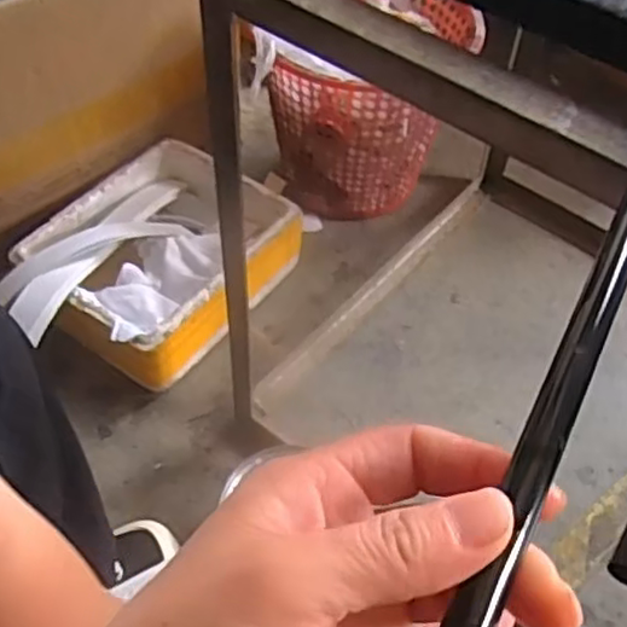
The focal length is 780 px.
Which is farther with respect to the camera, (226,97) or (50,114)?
(50,114)

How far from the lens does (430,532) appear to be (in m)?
0.174

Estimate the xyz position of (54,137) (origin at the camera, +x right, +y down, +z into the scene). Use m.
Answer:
(-0.310, -0.211, 0.945)

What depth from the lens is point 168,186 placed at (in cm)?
106.3

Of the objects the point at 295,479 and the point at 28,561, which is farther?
the point at 28,561

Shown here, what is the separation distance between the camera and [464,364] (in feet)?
3.076

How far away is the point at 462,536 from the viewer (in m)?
0.173

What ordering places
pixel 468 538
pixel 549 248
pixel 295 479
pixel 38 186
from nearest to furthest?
pixel 468 538 < pixel 295 479 < pixel 38 186 < pixel 549 248

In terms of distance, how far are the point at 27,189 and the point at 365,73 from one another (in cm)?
64.0

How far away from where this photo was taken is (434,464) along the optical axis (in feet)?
0.699

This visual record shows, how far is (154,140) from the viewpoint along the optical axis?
1.051m

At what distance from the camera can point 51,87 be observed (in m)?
0.902

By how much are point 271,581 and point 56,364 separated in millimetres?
807

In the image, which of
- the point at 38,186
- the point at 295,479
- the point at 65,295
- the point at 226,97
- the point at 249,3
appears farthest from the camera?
the point at 38,186

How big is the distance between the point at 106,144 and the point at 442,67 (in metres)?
0.680

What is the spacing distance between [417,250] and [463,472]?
2.831ft

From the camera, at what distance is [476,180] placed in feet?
3.671

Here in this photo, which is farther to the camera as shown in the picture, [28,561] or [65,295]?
[65,295]

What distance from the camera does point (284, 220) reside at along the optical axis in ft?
3.166

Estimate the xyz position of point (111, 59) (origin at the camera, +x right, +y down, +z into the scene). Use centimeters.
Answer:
(-24.0, -30.2, 94.2)

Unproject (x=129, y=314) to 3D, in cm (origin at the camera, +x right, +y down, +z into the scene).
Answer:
(-20.8, 0.2, 88.4)

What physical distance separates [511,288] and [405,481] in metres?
0.864

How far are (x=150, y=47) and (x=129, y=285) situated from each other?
0.986 ft
